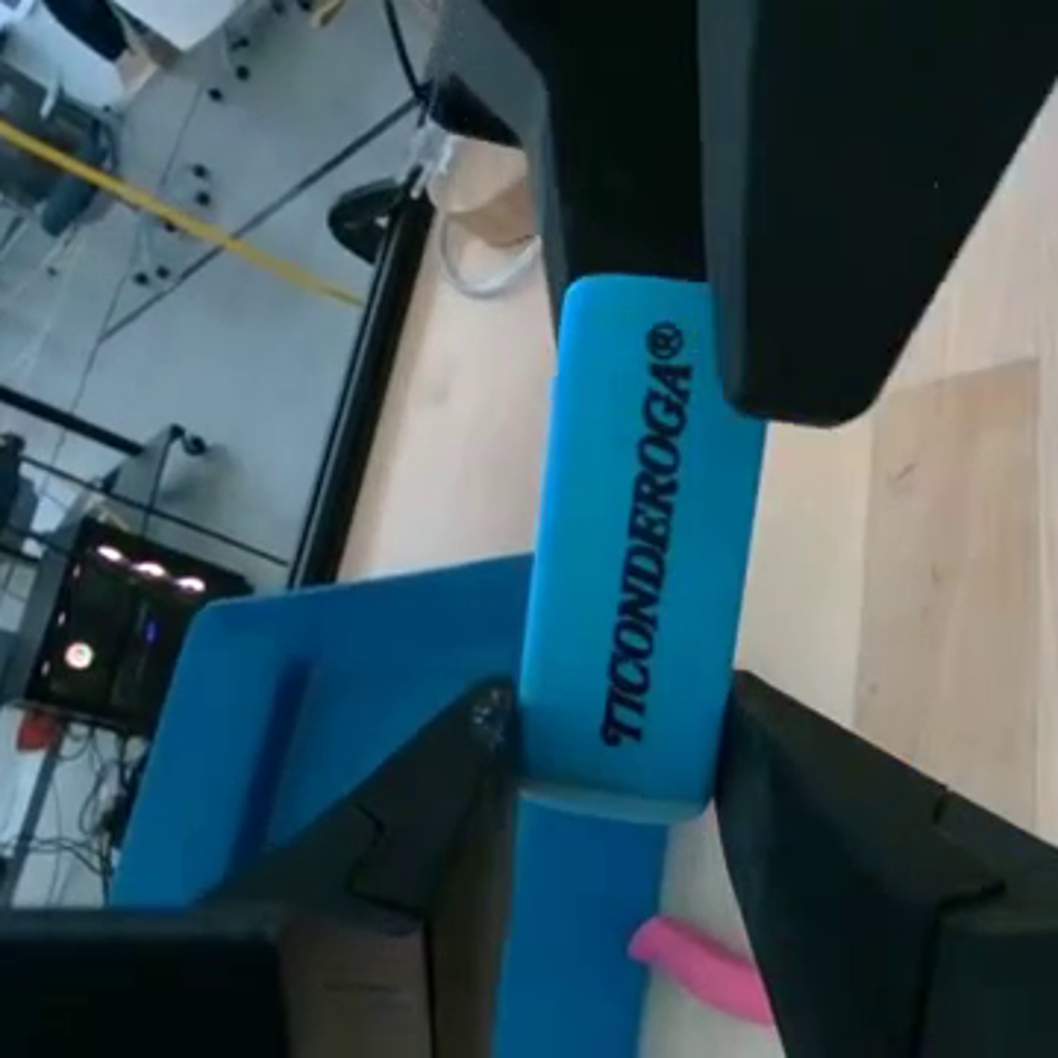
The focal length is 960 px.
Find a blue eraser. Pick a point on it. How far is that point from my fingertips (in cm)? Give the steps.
Where the fingertips would meet: at (608, 705), depth ≈ 11.0 cm
Blue eraser: at (650, 459), depth ≈ 9.8 cm
Forward = object depth - fingertip depth = 9.8 - 11.0 = -1.2 cm
Right of the fingertips ≈ 0.3 cm
Down from the fingertips ≈ -2.7 cm
Straight-line distance = sqrt(forward^2 + right^2 + down^2) = sqrt((-1.2)^2 + 0.3^2 + (-2.7)^2) = 3.0 cm
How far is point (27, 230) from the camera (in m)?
4.42
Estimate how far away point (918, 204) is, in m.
0.07
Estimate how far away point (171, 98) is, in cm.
486.5
